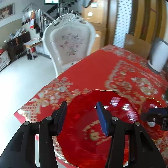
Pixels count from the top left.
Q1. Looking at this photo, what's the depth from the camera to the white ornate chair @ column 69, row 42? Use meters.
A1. Its depth is about 0.627 meters.

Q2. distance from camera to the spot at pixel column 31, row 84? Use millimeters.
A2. Around 1240 millimeters.

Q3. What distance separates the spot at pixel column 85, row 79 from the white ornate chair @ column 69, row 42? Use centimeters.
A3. They're about 49.1 centimeters apart.

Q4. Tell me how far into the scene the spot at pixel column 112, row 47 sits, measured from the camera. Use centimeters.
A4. It's roughly 59.7 centimeters from the lens.

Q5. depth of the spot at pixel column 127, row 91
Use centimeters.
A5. Looks like 26.8 centimeters.

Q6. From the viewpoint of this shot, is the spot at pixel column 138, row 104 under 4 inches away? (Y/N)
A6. N

